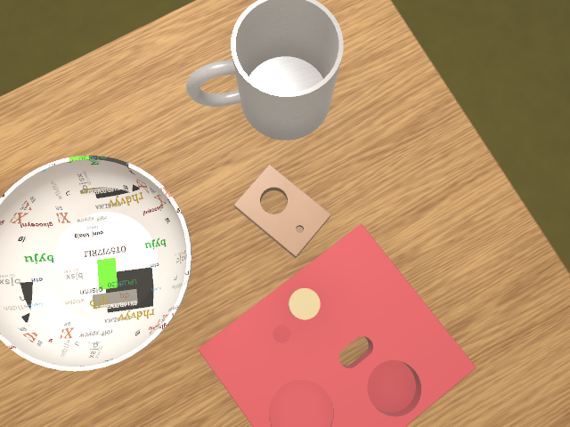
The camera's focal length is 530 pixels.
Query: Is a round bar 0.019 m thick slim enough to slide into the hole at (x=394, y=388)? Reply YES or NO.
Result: YES
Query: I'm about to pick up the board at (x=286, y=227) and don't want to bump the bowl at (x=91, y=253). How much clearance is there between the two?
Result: 0.043 m
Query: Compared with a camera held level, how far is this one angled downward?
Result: 79°
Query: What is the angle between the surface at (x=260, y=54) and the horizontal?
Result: 90°
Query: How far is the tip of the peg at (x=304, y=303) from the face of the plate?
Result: 0.032 m
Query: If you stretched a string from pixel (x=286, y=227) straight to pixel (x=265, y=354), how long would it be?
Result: 0.094 m
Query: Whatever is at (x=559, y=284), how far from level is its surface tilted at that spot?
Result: 0°
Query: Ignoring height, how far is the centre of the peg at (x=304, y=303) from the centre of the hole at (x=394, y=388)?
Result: 0.086 m
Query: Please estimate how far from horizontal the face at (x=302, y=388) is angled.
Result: 0°
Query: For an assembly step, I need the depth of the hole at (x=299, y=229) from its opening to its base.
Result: 0.006 m
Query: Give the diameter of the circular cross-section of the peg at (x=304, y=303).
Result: 0.021 m
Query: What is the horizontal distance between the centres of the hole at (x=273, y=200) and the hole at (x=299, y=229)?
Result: 0.030 m
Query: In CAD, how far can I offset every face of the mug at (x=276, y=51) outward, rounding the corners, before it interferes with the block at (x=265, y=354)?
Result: 0.085 m
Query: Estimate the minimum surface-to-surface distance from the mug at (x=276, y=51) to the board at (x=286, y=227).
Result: 0.024 m
